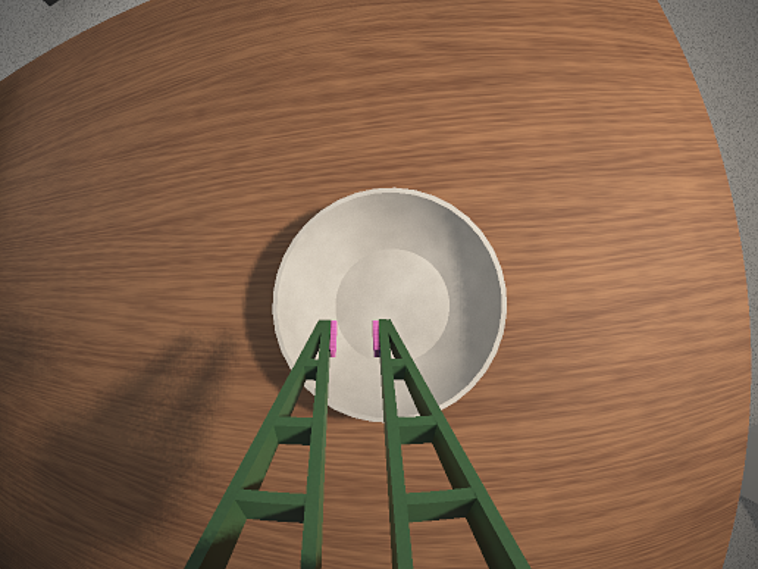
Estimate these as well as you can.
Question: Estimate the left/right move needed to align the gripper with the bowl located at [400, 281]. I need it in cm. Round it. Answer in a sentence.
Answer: Laterally, the bowl located at [400, 281] lies away from the gripper tips by 3 cm to the right.

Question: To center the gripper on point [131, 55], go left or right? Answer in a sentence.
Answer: With respect to the fingers, point [131, 55] is located on the left.

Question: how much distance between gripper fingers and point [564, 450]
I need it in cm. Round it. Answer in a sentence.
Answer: Point [564, 450] is located 19 cm from the end effector's fingertips.

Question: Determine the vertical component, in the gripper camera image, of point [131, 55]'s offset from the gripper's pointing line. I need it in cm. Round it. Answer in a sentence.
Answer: In the end effector frame, the vertical misalignment between the approach axis and point [131, 55] is 10 cm up.

